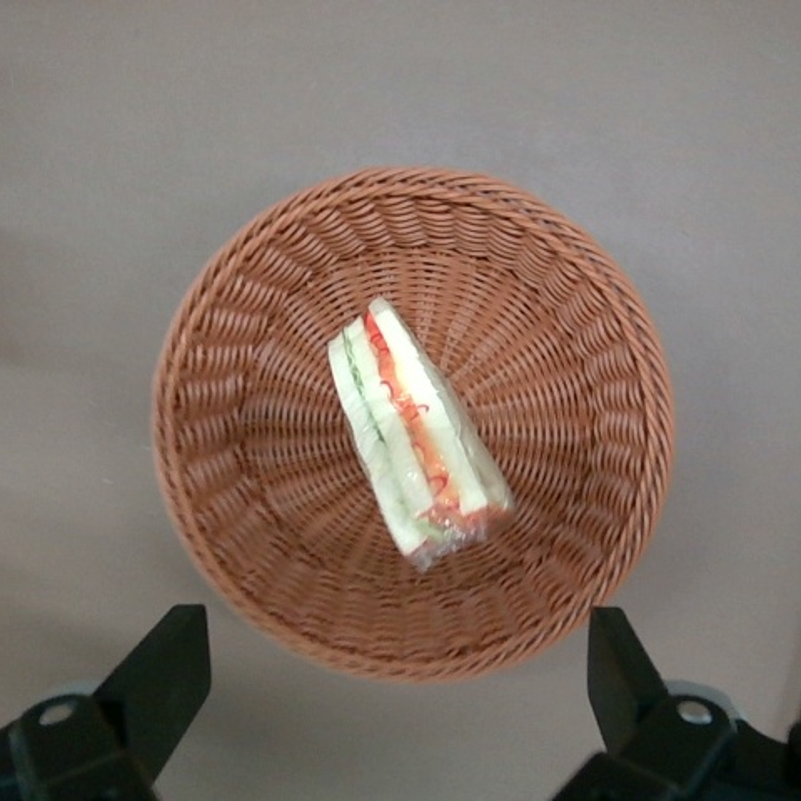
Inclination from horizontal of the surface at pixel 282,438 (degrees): 0
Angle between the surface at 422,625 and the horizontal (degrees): 58
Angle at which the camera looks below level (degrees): 81
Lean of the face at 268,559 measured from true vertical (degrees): 32
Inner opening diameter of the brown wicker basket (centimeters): 27.4
